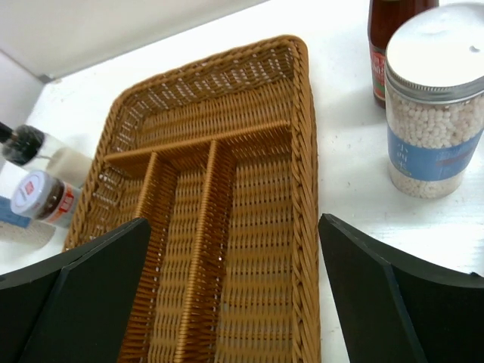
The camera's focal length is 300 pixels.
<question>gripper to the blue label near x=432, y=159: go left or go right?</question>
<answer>Right.</answer>
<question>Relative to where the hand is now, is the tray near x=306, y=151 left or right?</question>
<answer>Right.</answer>
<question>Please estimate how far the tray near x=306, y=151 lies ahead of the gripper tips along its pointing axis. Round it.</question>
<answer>11cm.</answer>
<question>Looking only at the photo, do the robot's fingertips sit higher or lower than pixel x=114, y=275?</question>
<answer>Higher.</answer>
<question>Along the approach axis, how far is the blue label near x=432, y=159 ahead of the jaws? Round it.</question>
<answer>6cm.</answer>
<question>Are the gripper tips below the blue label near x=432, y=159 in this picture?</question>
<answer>Yes.</answer>
